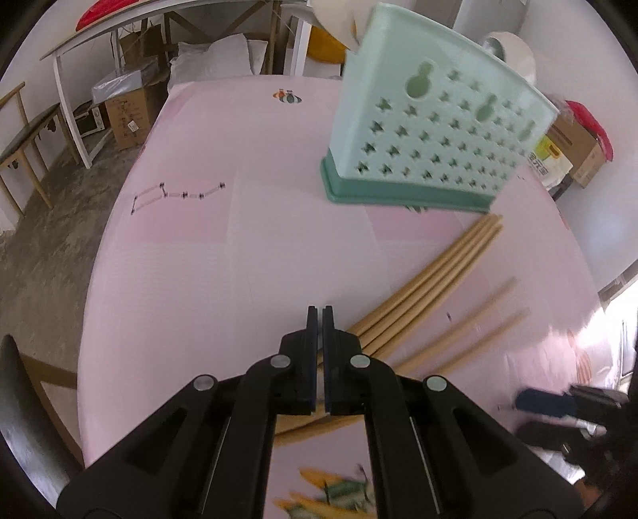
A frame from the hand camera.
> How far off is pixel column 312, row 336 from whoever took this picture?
It's 95 mm away.
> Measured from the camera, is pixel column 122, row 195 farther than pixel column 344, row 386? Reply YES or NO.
YES
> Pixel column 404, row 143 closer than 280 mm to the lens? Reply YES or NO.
YES
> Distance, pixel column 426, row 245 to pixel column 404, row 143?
Straight line: 75 mm.
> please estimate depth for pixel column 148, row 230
Roughly 135 mm.
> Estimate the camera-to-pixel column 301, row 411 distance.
65 mm.
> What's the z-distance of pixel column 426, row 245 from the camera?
That's 167 mm.
